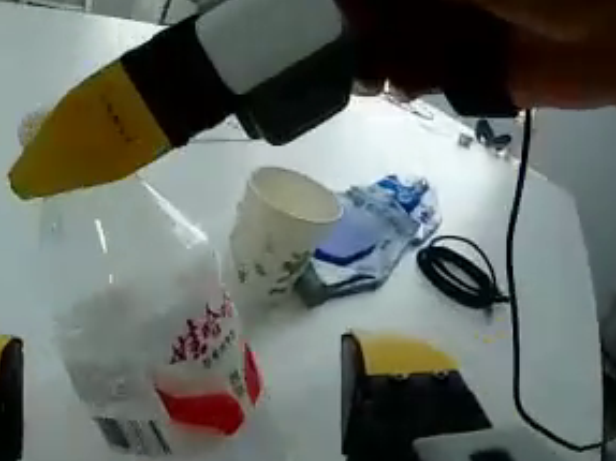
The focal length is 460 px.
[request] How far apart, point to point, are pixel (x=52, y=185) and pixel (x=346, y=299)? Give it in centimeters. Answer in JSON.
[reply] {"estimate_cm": 29.7}
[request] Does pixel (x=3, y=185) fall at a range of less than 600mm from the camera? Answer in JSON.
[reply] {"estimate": true}
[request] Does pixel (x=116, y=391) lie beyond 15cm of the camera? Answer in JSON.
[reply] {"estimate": false}
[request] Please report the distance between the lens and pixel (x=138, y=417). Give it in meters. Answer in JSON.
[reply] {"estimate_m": 0.118}
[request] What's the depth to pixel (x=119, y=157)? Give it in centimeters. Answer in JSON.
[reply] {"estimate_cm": 10.0}
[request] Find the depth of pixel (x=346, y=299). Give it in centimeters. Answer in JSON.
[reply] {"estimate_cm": 37.5}
